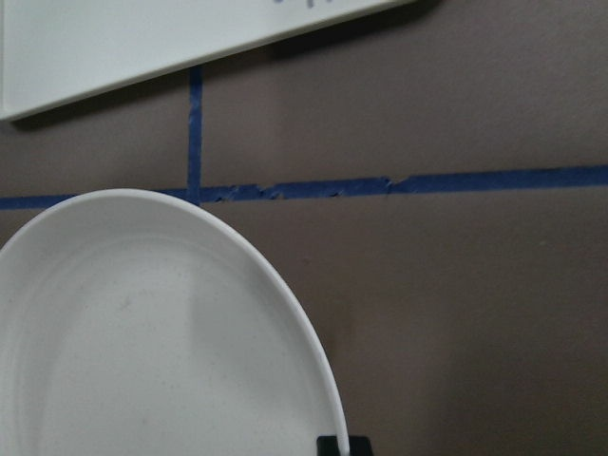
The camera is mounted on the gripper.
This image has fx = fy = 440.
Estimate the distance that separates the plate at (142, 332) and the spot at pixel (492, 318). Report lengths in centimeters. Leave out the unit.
17.0
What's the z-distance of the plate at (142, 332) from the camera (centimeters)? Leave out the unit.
20.3
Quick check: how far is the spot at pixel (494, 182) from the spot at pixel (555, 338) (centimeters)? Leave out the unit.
8.1
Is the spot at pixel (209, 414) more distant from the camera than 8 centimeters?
yes
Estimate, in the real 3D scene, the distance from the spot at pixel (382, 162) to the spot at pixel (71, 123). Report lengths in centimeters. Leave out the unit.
24.4
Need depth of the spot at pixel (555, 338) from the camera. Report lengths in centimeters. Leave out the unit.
21.0
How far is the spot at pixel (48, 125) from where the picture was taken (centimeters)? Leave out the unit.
34.6
